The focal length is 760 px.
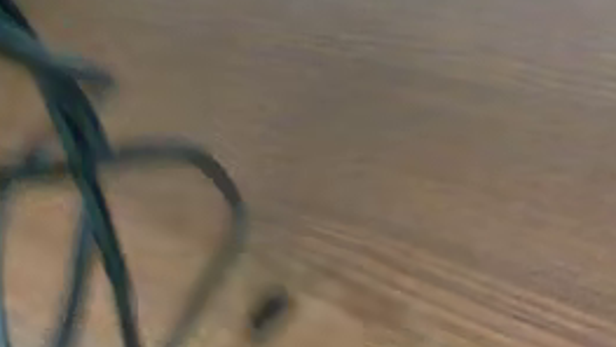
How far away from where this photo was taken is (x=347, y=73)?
569 millimetres

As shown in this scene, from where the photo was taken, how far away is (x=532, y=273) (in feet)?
1.48

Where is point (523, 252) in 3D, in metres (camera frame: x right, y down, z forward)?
(0.122, 0.045, 0.460)

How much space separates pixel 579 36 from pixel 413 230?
172 millimetres

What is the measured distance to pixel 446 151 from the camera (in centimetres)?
51.0

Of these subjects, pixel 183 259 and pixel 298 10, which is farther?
pixel 298 10

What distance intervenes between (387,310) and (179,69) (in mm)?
283

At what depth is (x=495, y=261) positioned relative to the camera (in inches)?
18.16

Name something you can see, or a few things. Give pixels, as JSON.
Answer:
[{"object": "cables", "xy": [73, 245]}]

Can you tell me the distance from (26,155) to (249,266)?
0.25 m

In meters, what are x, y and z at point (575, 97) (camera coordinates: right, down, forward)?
(0.165, -0.048, 0.501)

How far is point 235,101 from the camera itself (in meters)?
0.59

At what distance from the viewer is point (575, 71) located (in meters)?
0.51

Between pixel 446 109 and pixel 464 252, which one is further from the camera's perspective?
pixel 446 109

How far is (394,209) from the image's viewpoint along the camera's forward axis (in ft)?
1.64

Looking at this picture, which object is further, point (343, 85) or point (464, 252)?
point (343, 85)

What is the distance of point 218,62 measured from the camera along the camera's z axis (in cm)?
61.9

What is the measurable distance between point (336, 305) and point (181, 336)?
0.349 feet
